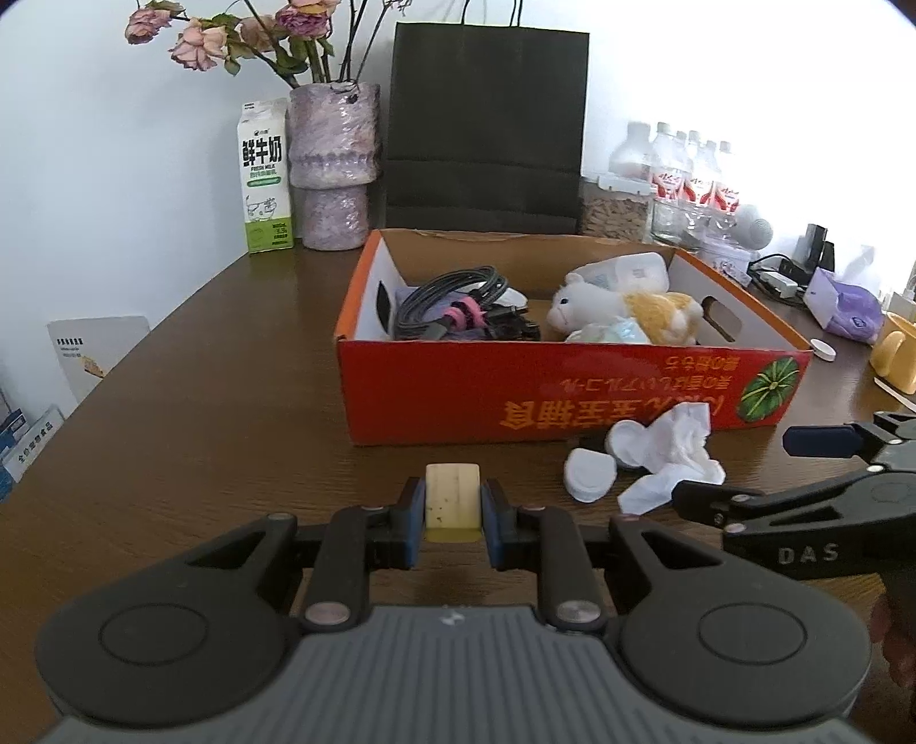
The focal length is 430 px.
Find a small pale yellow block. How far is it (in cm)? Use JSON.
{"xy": [453, 484], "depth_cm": 13.3}
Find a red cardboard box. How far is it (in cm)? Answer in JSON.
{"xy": [405, 391], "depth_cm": 22.3}
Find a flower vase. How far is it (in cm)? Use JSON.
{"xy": [332, 117], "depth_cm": 45.6}
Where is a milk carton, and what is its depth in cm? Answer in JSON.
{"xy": [262, 125], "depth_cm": 47.8}
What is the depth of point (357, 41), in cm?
47.3
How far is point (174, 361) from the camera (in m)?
0.322
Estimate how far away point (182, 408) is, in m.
0.271
